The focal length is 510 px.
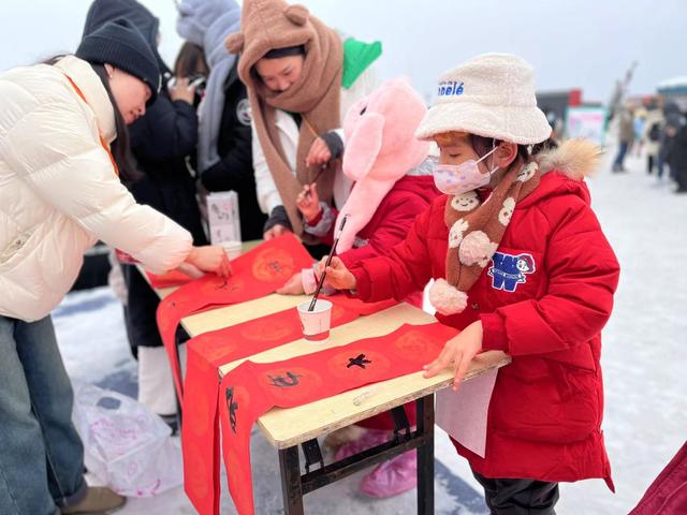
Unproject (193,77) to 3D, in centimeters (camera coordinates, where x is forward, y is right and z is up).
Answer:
(225, -66, 80)

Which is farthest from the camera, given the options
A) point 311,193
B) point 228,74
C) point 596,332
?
point 228,74

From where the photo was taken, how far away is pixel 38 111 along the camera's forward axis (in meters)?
1.12

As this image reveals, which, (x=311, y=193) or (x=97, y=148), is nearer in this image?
(x=97, y=148)

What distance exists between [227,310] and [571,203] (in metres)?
0.91

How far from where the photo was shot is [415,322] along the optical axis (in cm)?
124

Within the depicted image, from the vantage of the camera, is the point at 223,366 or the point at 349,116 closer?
the point at 223,366

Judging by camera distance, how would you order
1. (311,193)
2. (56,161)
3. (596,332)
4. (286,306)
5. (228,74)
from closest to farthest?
(596,332) → (56,161) → (286,306) → (311,193) → (228,74)

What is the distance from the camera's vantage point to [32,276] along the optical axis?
1.25 meters

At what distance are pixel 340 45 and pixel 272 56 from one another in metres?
0.28

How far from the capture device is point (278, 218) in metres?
1.83

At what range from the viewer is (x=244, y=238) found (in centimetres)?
234

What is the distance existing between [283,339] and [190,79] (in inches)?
59.1

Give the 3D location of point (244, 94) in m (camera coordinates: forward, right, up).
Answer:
(2.07, -0.40, 0.66)

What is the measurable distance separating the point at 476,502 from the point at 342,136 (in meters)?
1.28

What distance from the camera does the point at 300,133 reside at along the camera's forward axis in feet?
5.97

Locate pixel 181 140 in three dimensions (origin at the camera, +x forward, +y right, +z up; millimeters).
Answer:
(1906, -607, 442)

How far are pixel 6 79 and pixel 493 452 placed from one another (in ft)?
4.46

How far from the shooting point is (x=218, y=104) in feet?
6.71

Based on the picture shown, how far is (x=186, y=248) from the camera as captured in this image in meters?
1.41

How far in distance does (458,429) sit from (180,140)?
1.41 m

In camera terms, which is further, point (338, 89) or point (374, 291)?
point (338, 89)

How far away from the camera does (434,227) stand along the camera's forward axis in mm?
1243
